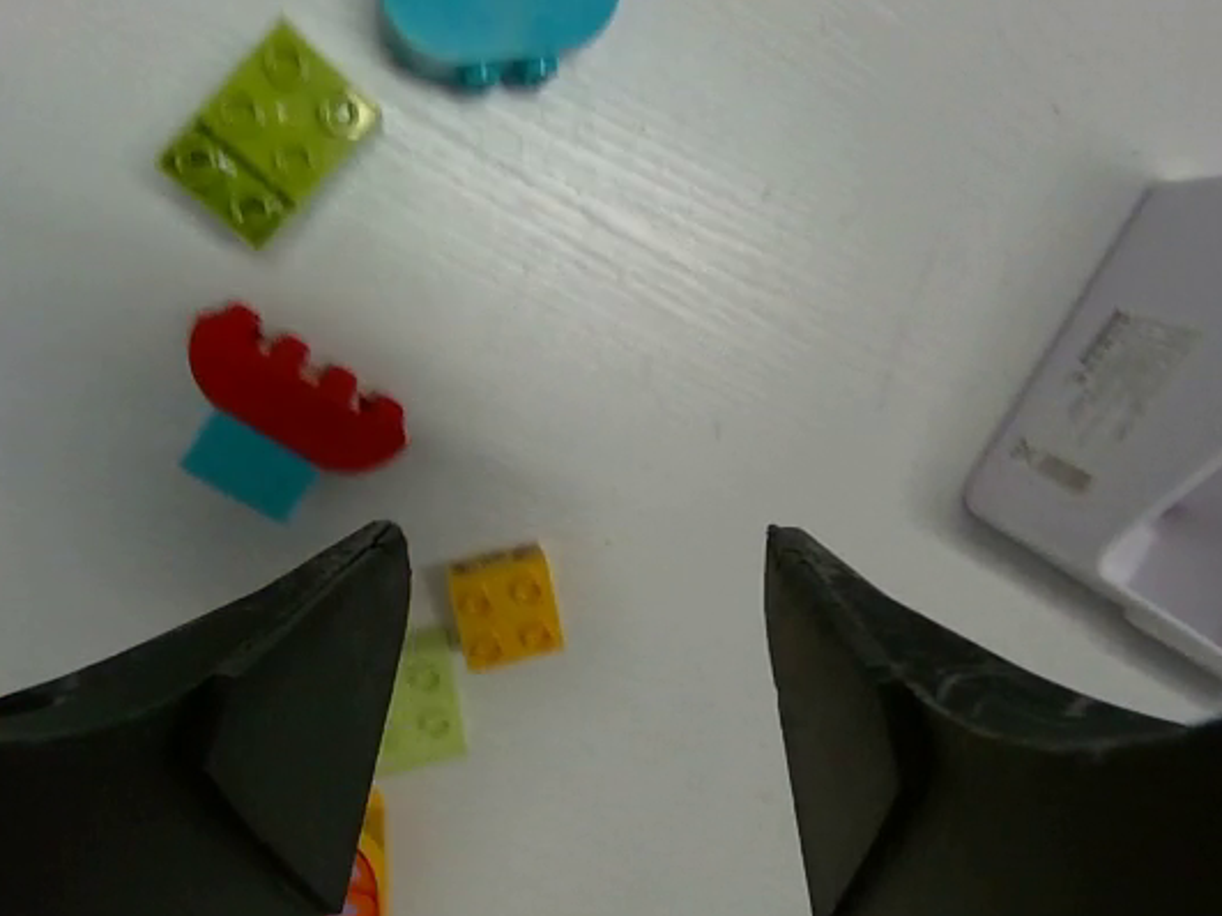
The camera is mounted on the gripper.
Prompt: Would a 0.8 cm slot accommodate the small blue brick seen at 231,456 widthwise?
Response: No.

Prompt: how long is the small blue brick seen at 231,456
Response: Approx. 3.1 cm.

Prompt: Please report the distance between the lens and the small blue brick seen at 231,456.
Response: Approx. 24.4 cm.

